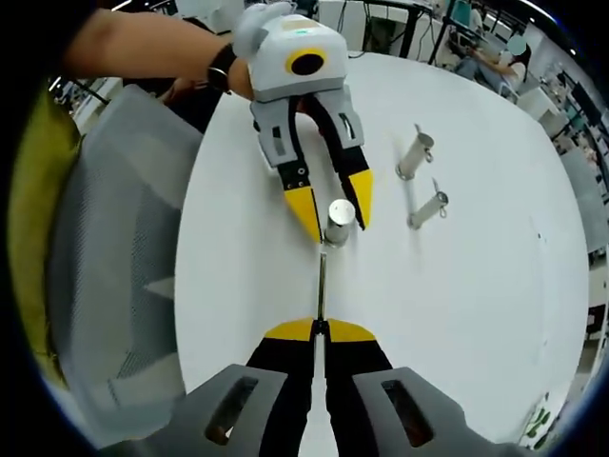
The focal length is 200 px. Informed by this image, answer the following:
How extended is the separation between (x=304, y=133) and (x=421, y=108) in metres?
0.218

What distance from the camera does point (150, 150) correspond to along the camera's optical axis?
18.7 cm

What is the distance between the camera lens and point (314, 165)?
23.0cm

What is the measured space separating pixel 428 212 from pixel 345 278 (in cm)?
10.2

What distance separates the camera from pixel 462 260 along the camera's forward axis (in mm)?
192

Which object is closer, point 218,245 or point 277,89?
point 277,89

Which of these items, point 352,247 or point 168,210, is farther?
point 168,210

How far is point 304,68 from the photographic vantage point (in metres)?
0.103

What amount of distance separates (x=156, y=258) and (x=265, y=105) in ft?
0.751

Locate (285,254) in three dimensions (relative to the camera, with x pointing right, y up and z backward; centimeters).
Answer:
(-2.9, -2.4, -19.9)

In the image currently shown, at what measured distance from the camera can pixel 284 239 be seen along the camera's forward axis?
0.668 feet

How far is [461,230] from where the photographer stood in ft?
0.665

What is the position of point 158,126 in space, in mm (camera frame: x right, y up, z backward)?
(-218, 146, -187)

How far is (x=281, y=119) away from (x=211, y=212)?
13.7 cm

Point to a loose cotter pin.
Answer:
(322, 287)

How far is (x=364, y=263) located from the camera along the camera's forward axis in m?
0.195

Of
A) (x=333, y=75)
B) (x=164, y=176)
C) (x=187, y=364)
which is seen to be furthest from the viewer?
(x=164, y=176)

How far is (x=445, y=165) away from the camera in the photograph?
23.1 cm
